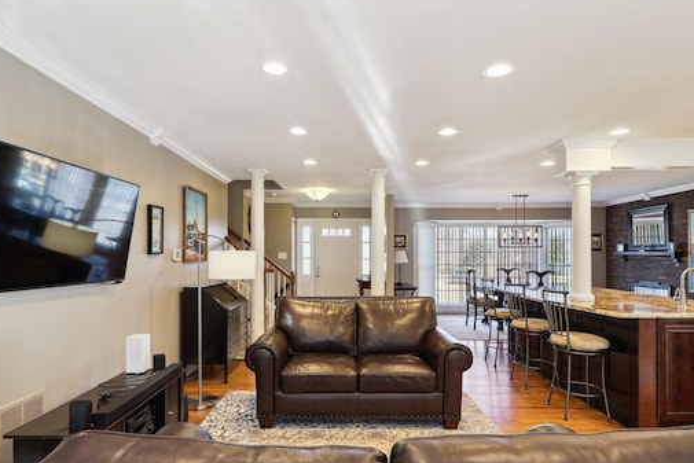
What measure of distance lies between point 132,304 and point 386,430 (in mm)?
2302

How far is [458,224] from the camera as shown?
31.2 ft

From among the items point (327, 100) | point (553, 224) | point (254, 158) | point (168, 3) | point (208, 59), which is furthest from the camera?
point (553, 224)

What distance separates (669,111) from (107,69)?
3.95m

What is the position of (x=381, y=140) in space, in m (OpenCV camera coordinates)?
(0.33, -0.86, 4.25)

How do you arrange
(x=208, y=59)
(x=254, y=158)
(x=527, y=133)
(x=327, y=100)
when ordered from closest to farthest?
(x=208, y=59) → (x=327, y=100) → (x=527, y=133) → (x=254, y=158)

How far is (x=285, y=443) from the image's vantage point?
3.03 meters

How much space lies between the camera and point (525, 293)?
5.12 metres

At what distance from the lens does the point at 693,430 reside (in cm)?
100

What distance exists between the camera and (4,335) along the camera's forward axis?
7.56 ft

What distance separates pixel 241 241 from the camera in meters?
6.64

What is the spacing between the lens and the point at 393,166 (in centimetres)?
547

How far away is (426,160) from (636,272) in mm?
5775

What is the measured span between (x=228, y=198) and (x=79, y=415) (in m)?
4.94

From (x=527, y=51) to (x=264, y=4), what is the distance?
1.41m

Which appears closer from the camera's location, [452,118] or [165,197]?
[452,118]

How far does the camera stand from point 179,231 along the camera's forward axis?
15.3ft

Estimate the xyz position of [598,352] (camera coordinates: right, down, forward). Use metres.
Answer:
(2.07, 1.00, 3.53)

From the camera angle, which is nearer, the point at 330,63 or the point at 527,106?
the point at 330,63

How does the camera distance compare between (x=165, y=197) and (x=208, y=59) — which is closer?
(x=208, y=59)

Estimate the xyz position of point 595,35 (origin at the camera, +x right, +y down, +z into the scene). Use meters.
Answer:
(1.25, -0.98, 2.24)

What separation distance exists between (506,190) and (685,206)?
8.93 feet

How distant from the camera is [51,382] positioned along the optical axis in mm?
2629
